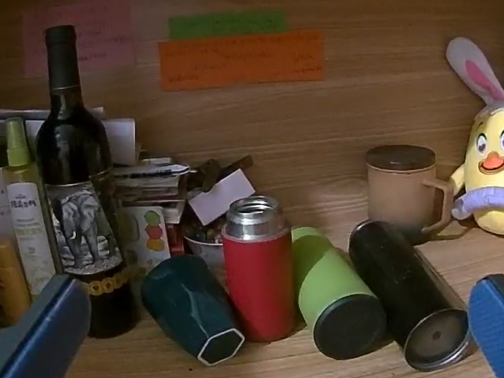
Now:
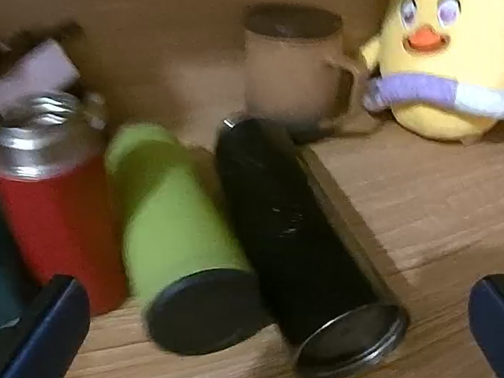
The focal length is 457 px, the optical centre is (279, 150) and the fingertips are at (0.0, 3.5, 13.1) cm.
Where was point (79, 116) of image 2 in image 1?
[277, 209]
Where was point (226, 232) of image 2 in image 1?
[361, 282]
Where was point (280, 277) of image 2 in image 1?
[396, 304]
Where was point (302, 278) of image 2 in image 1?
[408, 306]
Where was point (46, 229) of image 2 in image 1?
[256, 277]
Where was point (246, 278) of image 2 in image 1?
[374, 301]
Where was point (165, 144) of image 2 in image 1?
[320, 237]
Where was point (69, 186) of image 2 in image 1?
[273, 249]
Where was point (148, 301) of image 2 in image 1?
[313, 322]
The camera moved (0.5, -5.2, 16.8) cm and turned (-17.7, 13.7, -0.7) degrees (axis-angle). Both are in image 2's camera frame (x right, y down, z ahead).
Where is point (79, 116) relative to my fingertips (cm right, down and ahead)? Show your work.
Same point in image 1: (277, 209)
Lens distortion: too large to triangulate
Estimated depth ≈ 21.2 cm
Right of the camera ≈ -10.0 cm
Down from the camera ≈ -1.7 cm
From the fingertips = (right, down, depth) − fingertips = (-10.0, -1.7, 21.2) − (0.0, 3.5, 13.1) = (-10.0, -5.2, 8.1) cm
Between the fingers? no
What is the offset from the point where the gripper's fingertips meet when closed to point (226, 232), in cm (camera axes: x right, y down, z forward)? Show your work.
Same point in image 1: (361, 282)
Lens distortion: too large to triangulate
Estimated depth ≈ 24.8 cm
Right of the camera = (x − centre x) × depth / focal length = (226 − 279) × 24.8 / 457 = -2.9 cm
Down from the camera = (y − centre y) × depth / focal length = (232 − 150) × 24.8 / 457 = 4.4 cm
From the fingertips = (right, down, depth) − fingertips = (-2.9, 4.4, 24.8) − (0.0, 3.5, 13.1) = (-2.9, 0.9, 11.7) cm
Between the fingers? no
